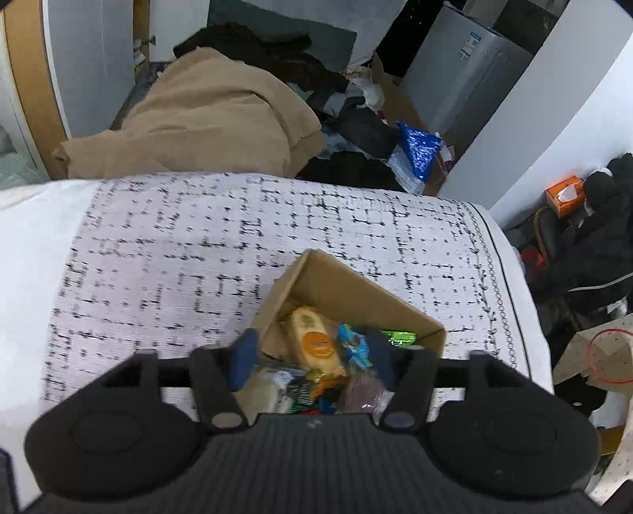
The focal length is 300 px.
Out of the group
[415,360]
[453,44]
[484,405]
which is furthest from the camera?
[453,44]

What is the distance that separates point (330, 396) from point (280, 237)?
200 millimetres

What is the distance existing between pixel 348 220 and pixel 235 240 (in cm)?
16.0

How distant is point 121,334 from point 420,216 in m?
0.441

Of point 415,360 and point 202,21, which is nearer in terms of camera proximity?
point 415,360

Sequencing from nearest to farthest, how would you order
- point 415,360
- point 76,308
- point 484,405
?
point 484,405, point 415,360, point 76,308

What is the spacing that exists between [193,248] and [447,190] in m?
0.967

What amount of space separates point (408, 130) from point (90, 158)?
3.416 ft

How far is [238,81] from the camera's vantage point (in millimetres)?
613

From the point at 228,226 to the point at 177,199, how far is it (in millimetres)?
83

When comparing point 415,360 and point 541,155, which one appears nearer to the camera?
point 415,360

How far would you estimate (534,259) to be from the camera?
0.705m

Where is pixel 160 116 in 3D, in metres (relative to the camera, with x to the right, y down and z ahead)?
(-0.329, -0.316, 0.513)

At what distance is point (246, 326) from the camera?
29.9cm

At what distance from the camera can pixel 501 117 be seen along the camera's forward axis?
70.7cm

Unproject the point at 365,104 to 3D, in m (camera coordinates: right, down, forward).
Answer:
(0.286, -0.867, 1.427)

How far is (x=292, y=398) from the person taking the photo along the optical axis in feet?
0.783

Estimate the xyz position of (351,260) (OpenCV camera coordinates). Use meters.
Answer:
(0.050, -0.003, 0.379)

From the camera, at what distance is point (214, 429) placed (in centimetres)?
5.5

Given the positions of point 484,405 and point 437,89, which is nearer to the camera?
point 484,405

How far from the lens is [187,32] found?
1.096 m

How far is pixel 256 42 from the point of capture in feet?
3.631

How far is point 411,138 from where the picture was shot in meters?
1.008
